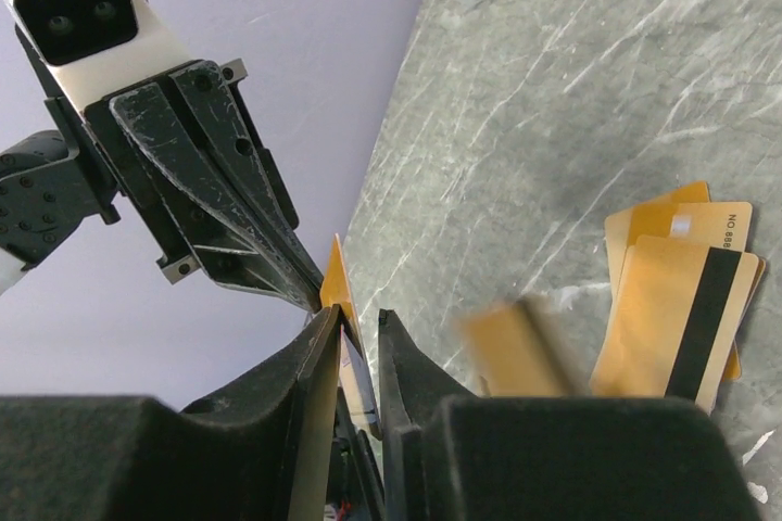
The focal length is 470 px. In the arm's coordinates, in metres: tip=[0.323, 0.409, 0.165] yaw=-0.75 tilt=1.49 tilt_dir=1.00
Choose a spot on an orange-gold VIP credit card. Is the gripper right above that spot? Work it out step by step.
Orange-gold VIP credit card: at (689, 279)
Going straight down, the gripper lands at: (674, 367)
Error right in the image ≈ 0.019 m
Error up in the image ≈ 0.033 m
Image right, in the arm's axes = (cos(yaw), sin(yaw)) = (cos(-0.75), sin(-0.75)) = (0.732, -0.682)
Image up, in the arm's axes = (-sin(yaw), cos(yaw)) = (0.682, 0.732)
Move = error right × image right + error up × image up = 0.019 × (0.732, -0.682) + 0.033 × (0.682, 0.732) = (0.036, 0.011) m
New position = tip + move = (0.323, 0.409) + (0.036, 0.011) = (0.359, 0.420) m
Distance to move = √(0.036² + 0.011²) = 0.038 m
Lined up (within 0.02 m)? 0.038 ≥ 0.02, so no
